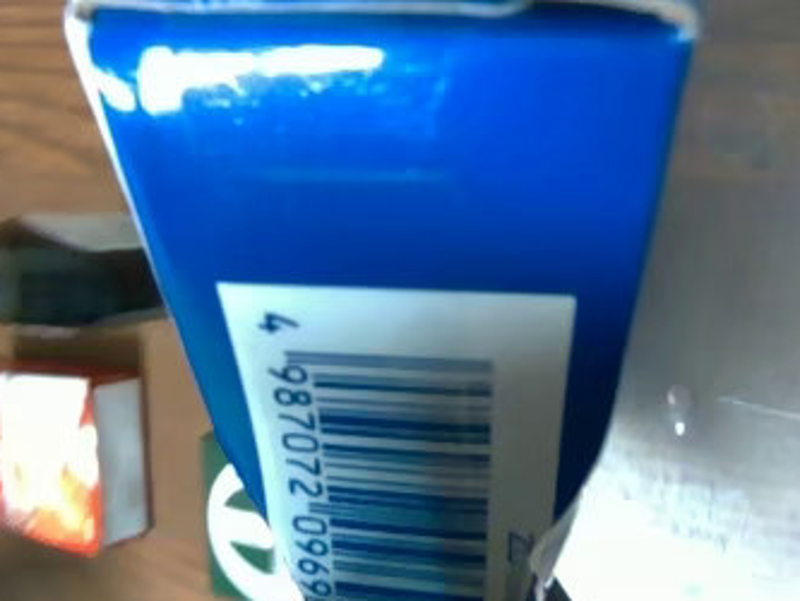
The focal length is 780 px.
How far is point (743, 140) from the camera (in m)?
0.21
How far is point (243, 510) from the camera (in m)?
0.27
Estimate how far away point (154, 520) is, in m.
0.33
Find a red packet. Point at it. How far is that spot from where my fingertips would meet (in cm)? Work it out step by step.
Where the fingertips would meet: at (435, 600), depth ≈ 9.5 cm
Red packet: at (51, 424), depth ≈ 30.3 cm
Forward = object depth - fingertip depth = 30.3 - 9.5 = 20.8 cm
Right of the fingertips ≈ -15.0 cm
Down from the fingertips ≈ 0.8 cm
Total distance = √(forward² + right² + down²) = √(20.8² + (-15.0)² + 0.8²) = 25.7 cm
